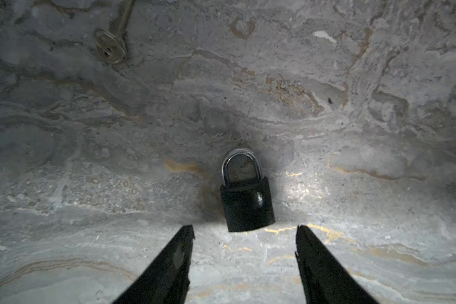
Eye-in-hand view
For a student exercise: find the displacement, in the gripper frame, from the fingertips to the key. No need to be exact. Tell me briefly. Answer: Estimate: 8 centimetres to the left, 9 centimetres up and 6 centimetres forward.
Along the gripper's forward direction, how far do the fingertips have left to the black padlock? No need to be exact. Tell me briefly. Answer: About 2 centimetres.
